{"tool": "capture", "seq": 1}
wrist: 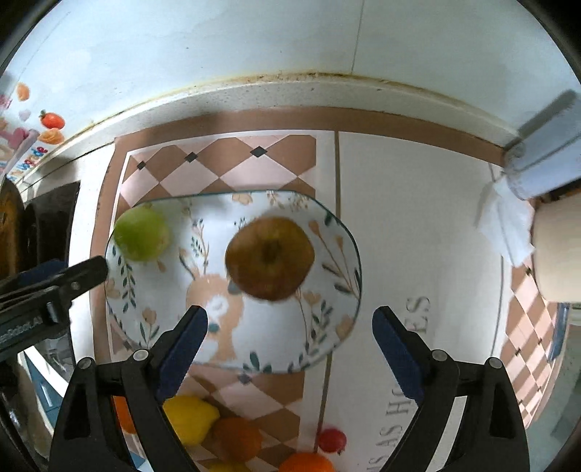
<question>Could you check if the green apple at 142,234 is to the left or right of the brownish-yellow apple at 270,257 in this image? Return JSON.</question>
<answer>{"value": "left"}</answer>
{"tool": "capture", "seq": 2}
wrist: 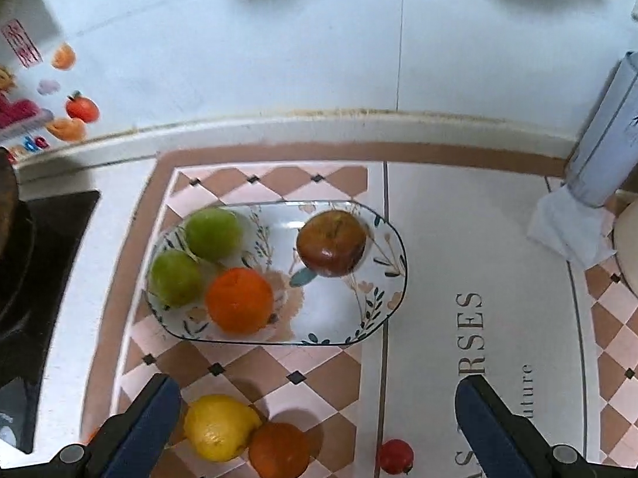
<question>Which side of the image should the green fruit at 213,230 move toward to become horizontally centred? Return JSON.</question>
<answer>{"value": "right"}</answer>
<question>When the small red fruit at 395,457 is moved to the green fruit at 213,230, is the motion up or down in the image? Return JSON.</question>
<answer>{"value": "up"}</answer>
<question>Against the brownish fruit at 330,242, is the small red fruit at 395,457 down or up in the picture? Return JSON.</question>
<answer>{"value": "down"}</answer>
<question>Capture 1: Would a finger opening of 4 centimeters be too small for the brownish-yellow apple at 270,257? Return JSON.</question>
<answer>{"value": true}</answer>
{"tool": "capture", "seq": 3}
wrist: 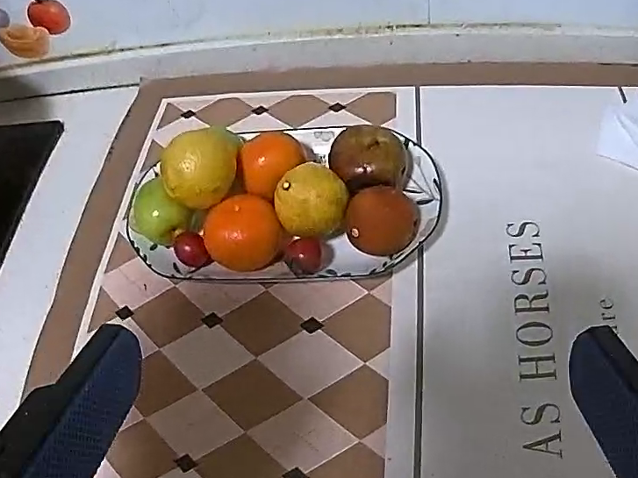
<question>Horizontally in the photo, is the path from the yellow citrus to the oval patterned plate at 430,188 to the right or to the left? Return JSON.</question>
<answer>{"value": "right"}</answer>
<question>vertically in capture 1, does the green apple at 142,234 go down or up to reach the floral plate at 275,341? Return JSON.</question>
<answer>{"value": "down"}</answer>
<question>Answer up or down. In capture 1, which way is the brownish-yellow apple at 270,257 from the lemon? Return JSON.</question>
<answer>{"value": "up"}</answer>
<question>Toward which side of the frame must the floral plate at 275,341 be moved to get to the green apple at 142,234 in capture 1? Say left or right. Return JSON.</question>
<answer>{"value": "left"}</answer>
